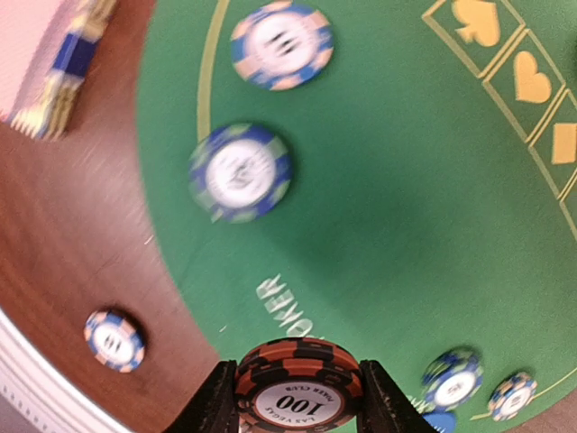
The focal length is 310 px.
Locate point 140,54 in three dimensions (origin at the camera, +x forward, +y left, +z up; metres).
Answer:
(0.126, 0.077, 0.080)

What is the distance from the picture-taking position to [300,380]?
0.248 ft

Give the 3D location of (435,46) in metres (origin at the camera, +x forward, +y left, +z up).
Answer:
(0.123, -0.070, 0.082)

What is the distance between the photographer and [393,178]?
0.137 meters

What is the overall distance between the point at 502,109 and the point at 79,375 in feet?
1.065

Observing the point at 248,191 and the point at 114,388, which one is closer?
the point at 248,191

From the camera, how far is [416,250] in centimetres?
14.4

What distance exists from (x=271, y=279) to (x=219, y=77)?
9.9 cm

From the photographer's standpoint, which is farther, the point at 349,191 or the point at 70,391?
the point at 70,391

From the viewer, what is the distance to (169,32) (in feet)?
0.401

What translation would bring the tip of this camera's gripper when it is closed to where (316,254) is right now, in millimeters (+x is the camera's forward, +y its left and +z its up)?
(53, -10, 35)

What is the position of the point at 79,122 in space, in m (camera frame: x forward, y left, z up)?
(0.132, 0.115, 0.050)

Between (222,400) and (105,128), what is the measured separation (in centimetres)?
13.8

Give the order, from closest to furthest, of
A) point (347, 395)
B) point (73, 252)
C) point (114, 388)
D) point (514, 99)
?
1. point (347, 395)
2. point (514, 99)
3. point (73, 252)
4. point (114, 388)

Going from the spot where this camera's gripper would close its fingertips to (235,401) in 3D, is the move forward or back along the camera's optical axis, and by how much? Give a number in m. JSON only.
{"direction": "back", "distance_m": 0.021}

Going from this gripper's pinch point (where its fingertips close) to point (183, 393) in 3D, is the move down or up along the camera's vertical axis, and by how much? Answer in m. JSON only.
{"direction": "down", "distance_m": 0.062}

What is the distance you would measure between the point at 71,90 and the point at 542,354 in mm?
356

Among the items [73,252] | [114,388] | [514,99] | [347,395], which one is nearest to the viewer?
[347,395]

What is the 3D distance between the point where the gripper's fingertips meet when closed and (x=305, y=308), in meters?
0.059

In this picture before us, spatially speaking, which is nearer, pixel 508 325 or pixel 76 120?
pixel 76 120

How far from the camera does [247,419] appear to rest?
8.3 centimetres

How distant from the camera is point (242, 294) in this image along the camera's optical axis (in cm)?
14.9

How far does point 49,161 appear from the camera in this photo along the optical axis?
0.136 metres

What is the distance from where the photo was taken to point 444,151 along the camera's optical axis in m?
0.134

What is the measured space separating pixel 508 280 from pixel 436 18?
5.95 inches

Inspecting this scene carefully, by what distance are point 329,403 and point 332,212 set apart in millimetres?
84

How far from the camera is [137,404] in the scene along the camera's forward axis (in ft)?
0.563
